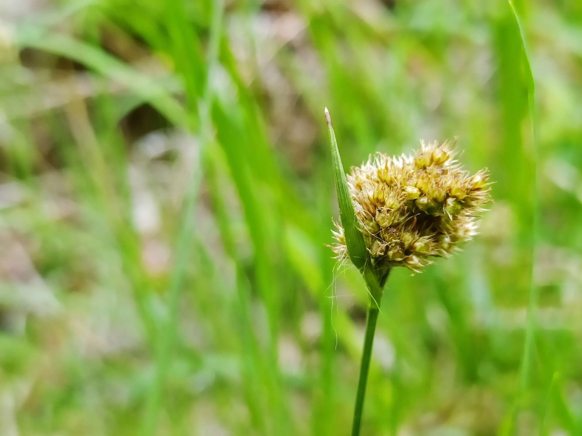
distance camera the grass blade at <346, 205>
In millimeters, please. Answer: 76 millimeters
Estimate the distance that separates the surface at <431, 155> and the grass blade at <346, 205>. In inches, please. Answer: 0.6 inches
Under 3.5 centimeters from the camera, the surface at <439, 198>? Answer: No
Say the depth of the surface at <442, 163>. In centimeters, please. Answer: 8.4 centimeters
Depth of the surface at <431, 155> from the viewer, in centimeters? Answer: 8.4 centimeters
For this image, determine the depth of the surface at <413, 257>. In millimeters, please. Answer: 76 millimeters
